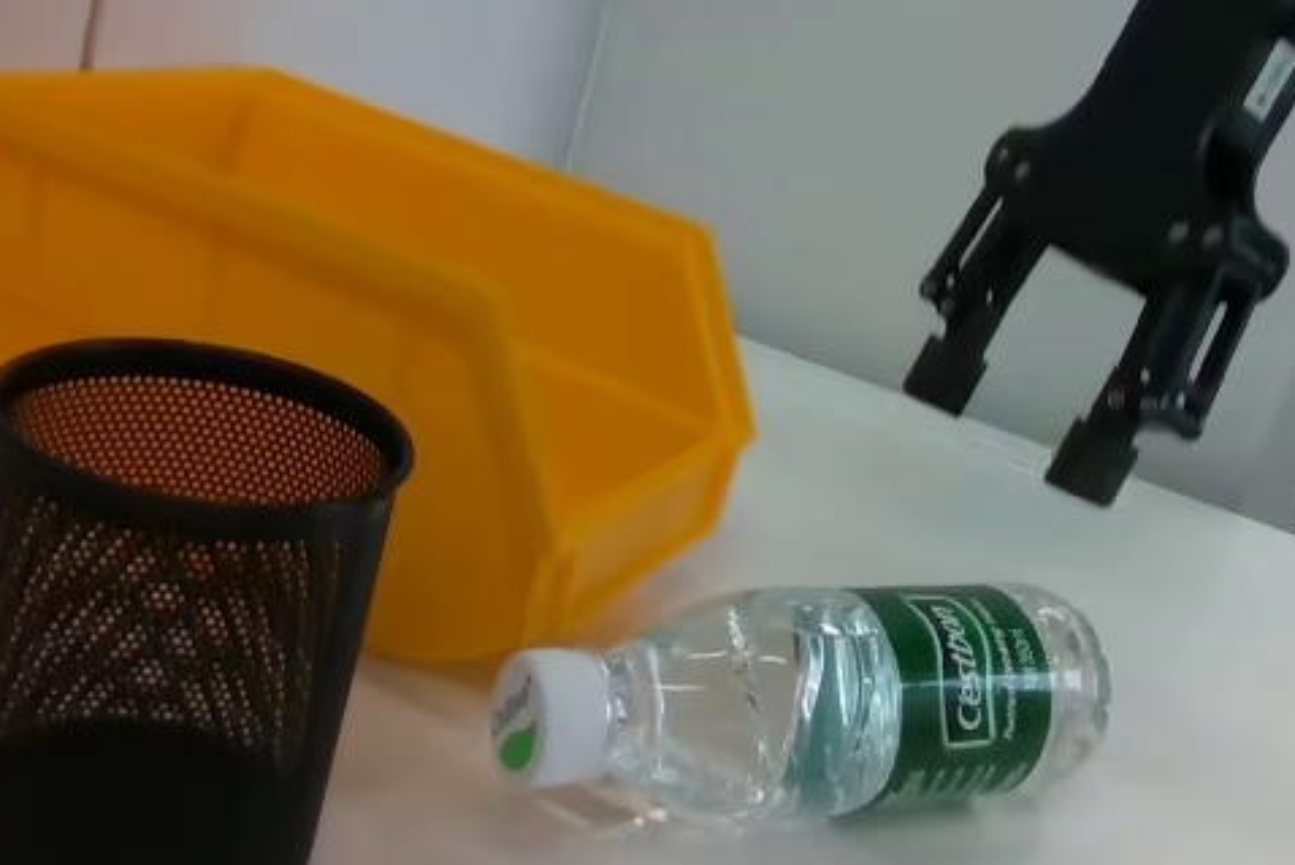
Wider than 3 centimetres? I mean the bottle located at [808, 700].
yes
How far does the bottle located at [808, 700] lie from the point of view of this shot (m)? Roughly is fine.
Looks like 0.42 metres.
